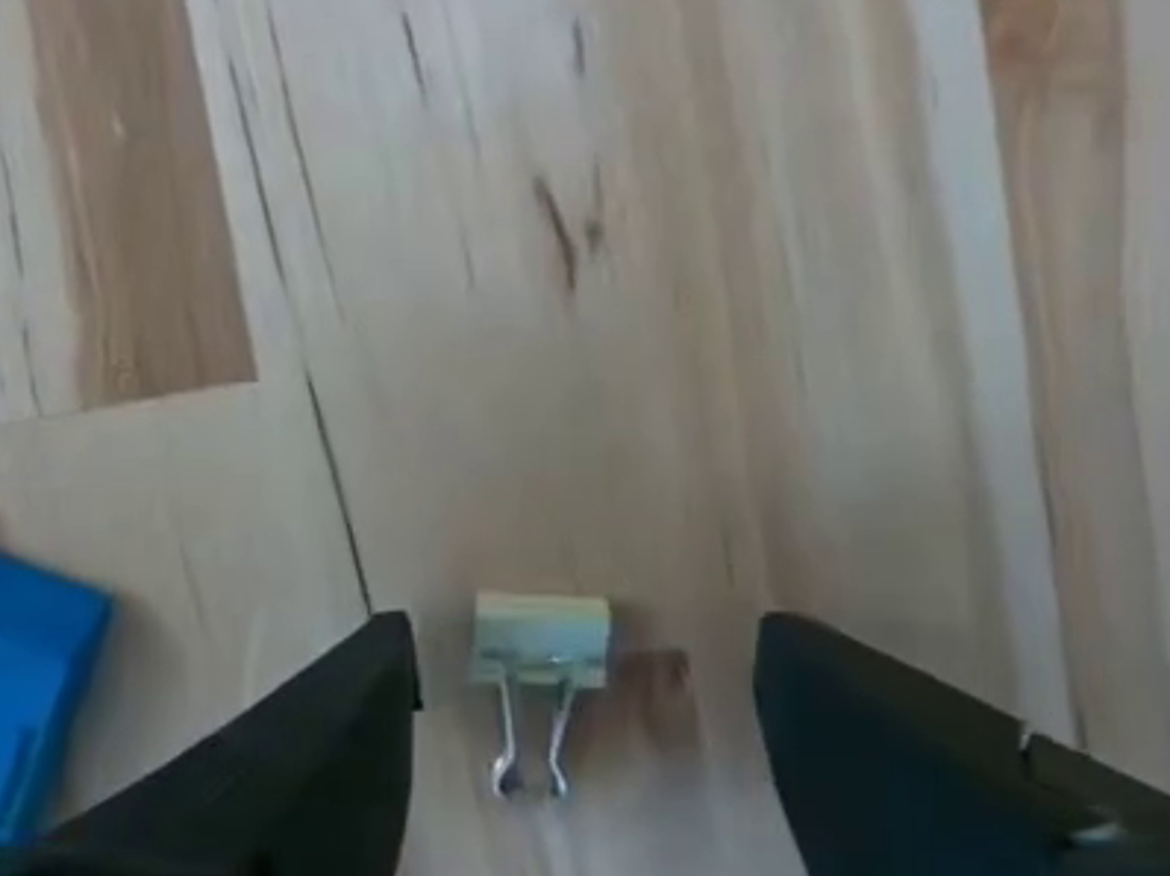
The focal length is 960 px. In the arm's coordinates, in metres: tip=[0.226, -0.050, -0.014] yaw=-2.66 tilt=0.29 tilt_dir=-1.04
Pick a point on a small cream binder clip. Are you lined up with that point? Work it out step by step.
Small cream binder clip: pixel (536, 657)
Spot straight below the gripper: (604, 660)
Error right in the image: about -0.008 m
Error up in the image: about 0.001 m
Image right, in the arm's axes = (cos(yaw), sin(yaw)) = (cos(-2.66), sin(-2.66)) = (-0.886, -0.463)
Image up, in the arm's axes = (-sin(yaw), cos(yaw)) = (0.463, -0.886)
Move = error right * image right + error up * image up = -0.008 * (-0.886, -0.463) + 0.001 * (0.463, -0.886) = (0.008, 0.003) m
Target = tip + move = (0.226, -0.050) + (0.008, 0.003) = (0.234, -0.047) m
Distance to move = sqrt(0.008^2 + 0.003^2) = 0.009 m
Lined up (within 0.02 m)? 0.009 < 0.02, so yes
